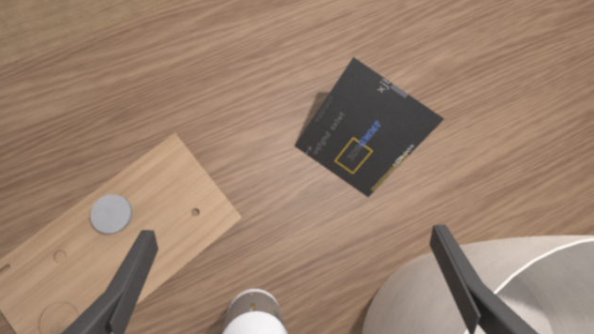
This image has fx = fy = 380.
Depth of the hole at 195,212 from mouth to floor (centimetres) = 0.6
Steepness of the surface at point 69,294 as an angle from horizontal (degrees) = 0
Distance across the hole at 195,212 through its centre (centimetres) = 0.8
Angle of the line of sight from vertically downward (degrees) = 10
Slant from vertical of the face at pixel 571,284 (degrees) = 9
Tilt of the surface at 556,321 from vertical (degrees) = 11
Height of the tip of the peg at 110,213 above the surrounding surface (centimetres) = 0.7
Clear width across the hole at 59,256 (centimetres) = 1.1
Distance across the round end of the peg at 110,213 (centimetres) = 3.4
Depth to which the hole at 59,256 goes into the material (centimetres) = 0.4
